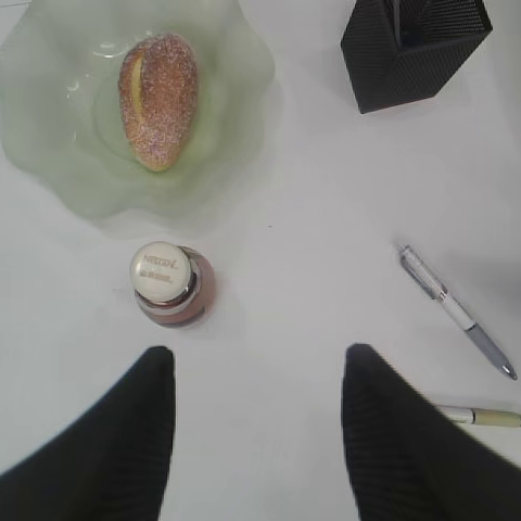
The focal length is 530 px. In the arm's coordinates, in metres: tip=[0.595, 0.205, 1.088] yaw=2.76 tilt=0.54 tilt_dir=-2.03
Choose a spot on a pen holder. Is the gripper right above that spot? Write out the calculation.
Pen holder: at (393, 70)
Spot straight below the gripper: (235, 350)
Gap right in the picture ≈ 0.115 m
Gap up in the picture ≈ 0.209 m
Picture right, in the arm's axes = (cos(yaw), sin(yaw)) = (cos(2.76), sin(2.76)) = (-0.928, 0.372)
Picture up, in the arm's axes = (-sin(yaw), cos(yaw)) = (-0.372, -0.928)
Move = gap right * picture right + gap up * picture up = 0.115 * (-0.928, 0.372) + 0.209 * (-0.372, -0.928) = (-0.184, -0.151) m
Target = tip + move = (0.595, 0.205) + (-0.184, -0.151) = (0.411, 0.054) m
Distance to move = sqrt((-0.184)^2 + (-0.151)^2) = 0.238 m
Lined up (within 0.02 m)? 0.238 >= 0.02, so no
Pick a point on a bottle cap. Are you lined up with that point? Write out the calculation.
Bottle cap: at (161, 268)
Spot straight below the gripper: (235, 350)
Gap right in the picture ≈ -0.042 m
Gap up in the picture ≈ 0.047 m
Picture right, in the arm's axes = (cos(yaw), sin(yaw)) = (cos(2.76), sin(2.76)) = (-0.928, 0.372)
Picture up, in the arm's axes = (-sin(yaw), cos(yaw)) = (-0.372, -0.928)
Move = gap right * picture right + gap up * picture up = -0.042 * (-0.928, 0.372) + 0.047 * (-0.372, -0.928) = (0.021, -0.059) m
Target = tip + move = (0.595, 0.205) + (0.021, -0.059) = (0.616, 0.146) m
Distance to move = sqrt(0.021^2 + (-0.059)^2) = 0.063 m
Lined up (within 0.02 m)? 0.063 >= 0.02, so no
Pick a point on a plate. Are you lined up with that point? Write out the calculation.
Plate: at (58, 64)
Spot straight below the gripper: (235, 350)
Gap right in the picture ≈ -0.153 m
Gap up in the picture ≈ 0.238 m
Picture right, in the arm's axes = (cos(yaw), sin(yaw)) = (cos(2.76), sin(2.76)) = (-0.928, 0.372)
Picture up, in the arm's axes = (-sin(yaw), cos(yaw)) = (-0.372, -0.928)
Move = gap right * picture right + gap up * picture up = -0.153 * (-0.928, 0.372) + 0.238 * (-0.372, -0.928) = (0.053, -0.278) m
Target = tip + move = (0.595, 0.205) + (0.053, -0.278) = (0.648, -0.073) m
Distance to move = sqrt(0.053^2 + (-0.278)^2) = 0.283 m
Lined up (within 0.02 m)? 0.283 >= 0.02, so no
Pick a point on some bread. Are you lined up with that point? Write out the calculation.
Bread: at (159, 81)
Spot straight below the gripper: (235, 350)
Gap right in the picture ≈ -0.061 m
Gap up in the picture ≈ 0.204 m
Picture right, in the arm's axes = (cos(yaw), sin(yaw)) = (cos(2.76), sin(2.76)) = (-0.928, 0.372)
Picture up, in the arm's axes = (-sin(yaw), cos(yaw)) = (-0.372, -0.928)
Move = gap right * picture right + gap up * picture up = -0.061 * (-0.928, 0.372) + 0.204 * (-0.372, -0.928) = (-0.019, -0.212) m
Target = tip + move = (0.595, 0.205) + (-0.019, -0.212) = (0.576, -0.007) m
Distance to move = sqrt((-0.019)^2 + (-0.212)^2) = 0.213 m
Lined up (within 0.02 m)? 0.213 >= 0.02, so no
